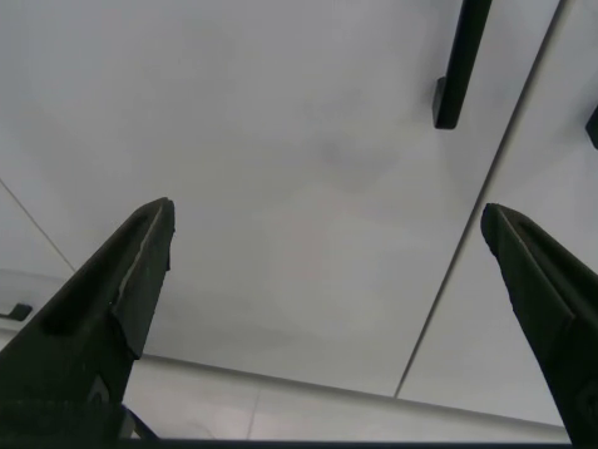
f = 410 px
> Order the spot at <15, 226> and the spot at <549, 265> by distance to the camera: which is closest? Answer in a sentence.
Depth-wise, of the spot at <15, 226> and the spot at <549, 265>, the nearer is the spot at <549, 265>.
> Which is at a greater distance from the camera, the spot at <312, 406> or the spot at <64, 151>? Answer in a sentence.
Of the spot at <312, 406> and the spot at <64, 151>, the more distant from the viewpoint is the spot at <312, 406>.
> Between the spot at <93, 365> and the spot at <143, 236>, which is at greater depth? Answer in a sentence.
Comparing the spot at <93, 365> with the spot at <143, 236>, the object at greater depth is the spot at <143, 236>.
